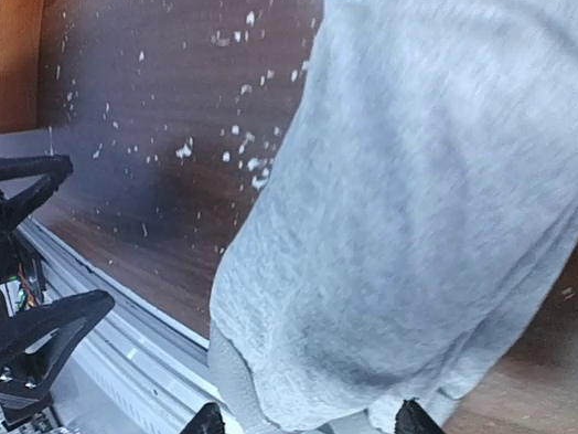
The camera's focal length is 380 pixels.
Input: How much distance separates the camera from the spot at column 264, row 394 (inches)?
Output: 5.2
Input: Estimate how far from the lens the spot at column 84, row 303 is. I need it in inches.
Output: 5.6
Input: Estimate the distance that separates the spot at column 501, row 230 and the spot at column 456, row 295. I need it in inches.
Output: 0.8
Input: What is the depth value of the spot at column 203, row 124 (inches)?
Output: 6.6
